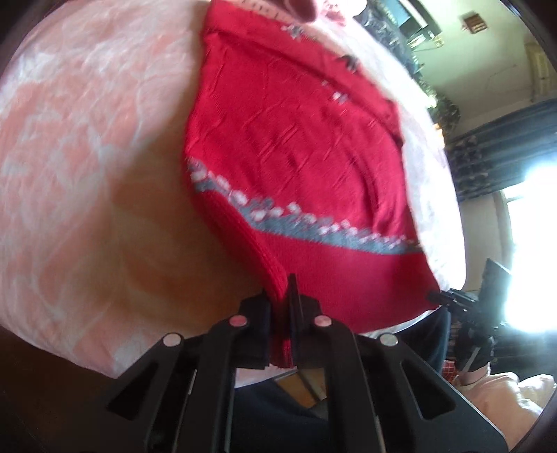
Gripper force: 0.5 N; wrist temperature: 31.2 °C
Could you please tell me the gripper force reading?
The gripper force reading is 0.5 N.
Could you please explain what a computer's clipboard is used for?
It temporarily holds copied or cut content so that it can be pasted elsewhere.
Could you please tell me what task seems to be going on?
Folding or arranging a garment
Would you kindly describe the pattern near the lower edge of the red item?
It has a greyish band with a row of pale, scalloped shapes along it.
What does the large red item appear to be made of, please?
It appears to be made of soft fabric.
What depth does the camera see the red sweater at <296, 157> at, in inches?
8.6 inches
